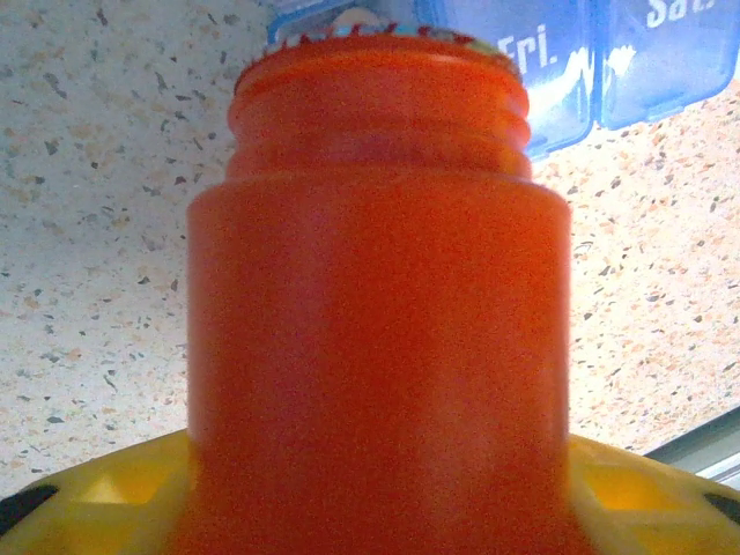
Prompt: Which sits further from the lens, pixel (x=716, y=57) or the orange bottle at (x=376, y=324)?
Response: Pixel (x=716, y=57)

